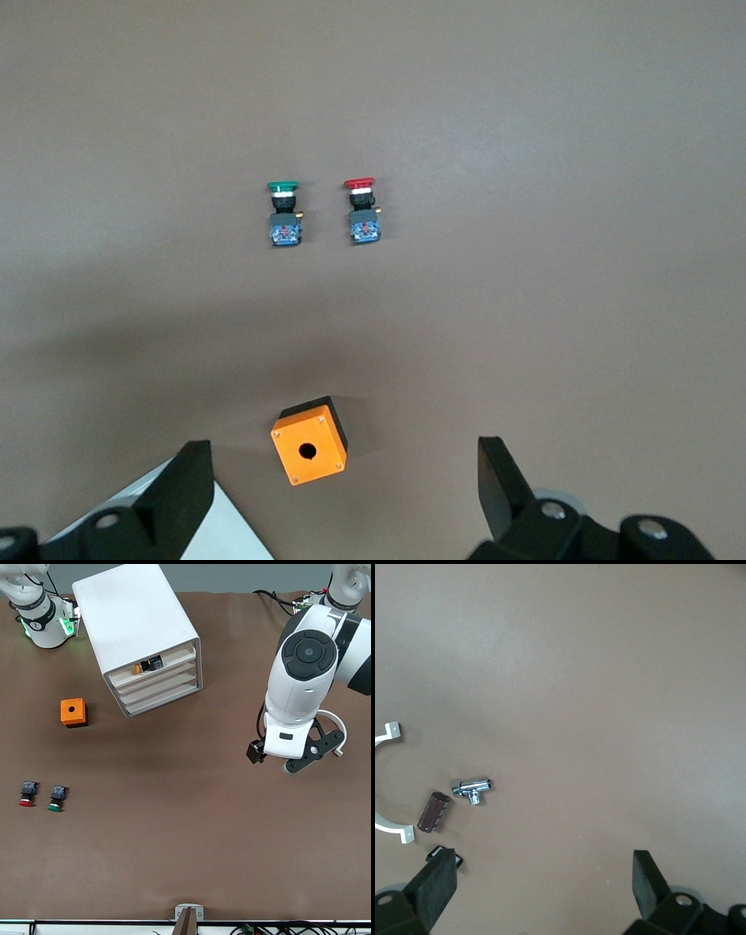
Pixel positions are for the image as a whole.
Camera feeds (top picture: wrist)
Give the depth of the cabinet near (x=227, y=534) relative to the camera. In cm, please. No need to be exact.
63 centimeters
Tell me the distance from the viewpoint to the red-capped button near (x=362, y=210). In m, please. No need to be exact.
0.55 meters
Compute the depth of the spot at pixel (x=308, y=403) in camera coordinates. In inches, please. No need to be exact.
24 inches
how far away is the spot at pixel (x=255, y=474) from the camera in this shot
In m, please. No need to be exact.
0.63 meters
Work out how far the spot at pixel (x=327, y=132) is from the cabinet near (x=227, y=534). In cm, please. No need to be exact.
57 centimeters
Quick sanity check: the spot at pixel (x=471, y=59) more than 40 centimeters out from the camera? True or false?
True
